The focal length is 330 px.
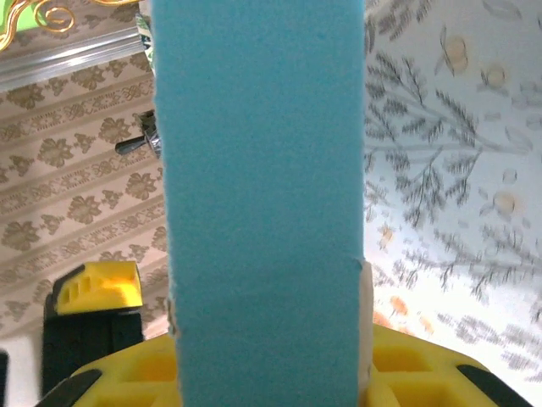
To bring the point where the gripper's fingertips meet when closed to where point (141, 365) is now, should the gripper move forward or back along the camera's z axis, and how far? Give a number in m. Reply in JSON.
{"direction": "back", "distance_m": 0.026}

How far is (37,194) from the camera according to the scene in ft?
2.375

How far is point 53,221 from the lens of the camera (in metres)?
0.733

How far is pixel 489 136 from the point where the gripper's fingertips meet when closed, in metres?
0.119

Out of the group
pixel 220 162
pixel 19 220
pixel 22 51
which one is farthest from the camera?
pixel 19 220

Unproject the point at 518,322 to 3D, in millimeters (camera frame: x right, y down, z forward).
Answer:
(125, 61, 166)

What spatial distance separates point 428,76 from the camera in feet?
0.498

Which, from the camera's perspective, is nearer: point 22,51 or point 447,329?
point 447,329

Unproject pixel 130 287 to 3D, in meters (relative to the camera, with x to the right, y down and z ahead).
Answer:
(-0.096, 0.057, 0.222)

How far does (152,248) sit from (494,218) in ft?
2.497

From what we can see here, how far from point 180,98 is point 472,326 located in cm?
22.1

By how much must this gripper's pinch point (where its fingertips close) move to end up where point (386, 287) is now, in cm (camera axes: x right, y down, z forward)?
(9.2, 3.3, 17.7)

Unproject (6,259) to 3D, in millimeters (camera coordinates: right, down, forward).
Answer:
(-575, 122, 704)

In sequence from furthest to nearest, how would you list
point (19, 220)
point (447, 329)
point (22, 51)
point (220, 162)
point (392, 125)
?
1. point (19, 220)
2. point (22, 51)
3. point (447, 329)
4. point (392, 125)
5. point (220, 162)

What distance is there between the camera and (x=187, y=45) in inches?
1.74

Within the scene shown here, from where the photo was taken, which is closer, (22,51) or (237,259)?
(237,259)

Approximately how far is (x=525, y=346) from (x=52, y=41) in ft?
2.896

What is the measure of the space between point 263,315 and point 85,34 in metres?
0.859

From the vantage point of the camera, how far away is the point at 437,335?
23.5 centimetres

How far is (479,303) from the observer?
18.4 centimetres

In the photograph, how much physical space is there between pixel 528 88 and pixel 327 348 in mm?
124

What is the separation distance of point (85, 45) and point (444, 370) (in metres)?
0.890

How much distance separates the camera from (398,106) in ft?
0.575

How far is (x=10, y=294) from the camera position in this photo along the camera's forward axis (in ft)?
2.311

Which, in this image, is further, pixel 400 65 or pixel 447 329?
pixel 447 329

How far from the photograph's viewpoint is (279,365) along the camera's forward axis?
0.051 m

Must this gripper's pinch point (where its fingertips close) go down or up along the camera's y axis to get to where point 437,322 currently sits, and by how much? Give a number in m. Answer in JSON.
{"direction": "down", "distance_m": 0.047}
